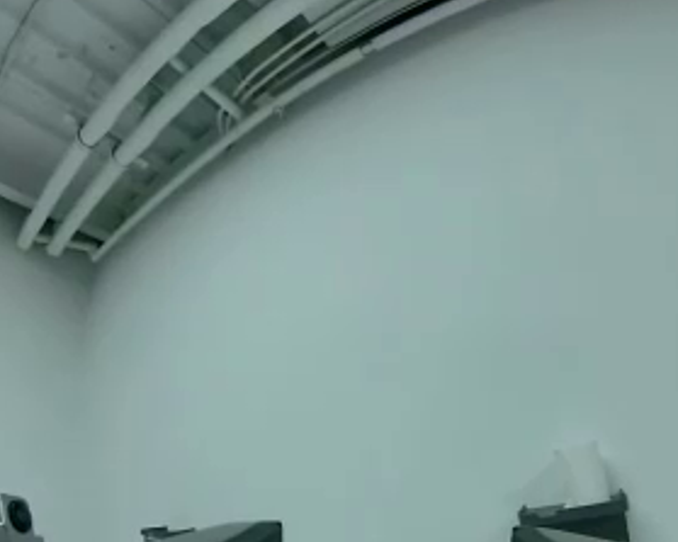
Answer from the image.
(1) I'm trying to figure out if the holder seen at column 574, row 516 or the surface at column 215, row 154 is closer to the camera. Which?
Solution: The holder seen at column 574, row 516.
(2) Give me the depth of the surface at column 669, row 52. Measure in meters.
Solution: Approximately 0.723 m.
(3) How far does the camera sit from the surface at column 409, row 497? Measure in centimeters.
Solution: Approximately 65.2 cm.
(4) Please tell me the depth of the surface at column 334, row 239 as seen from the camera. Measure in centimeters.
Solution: Approximately 109.2 cm.
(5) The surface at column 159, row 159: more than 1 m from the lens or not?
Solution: Yes.
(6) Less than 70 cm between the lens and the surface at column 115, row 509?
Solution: No.
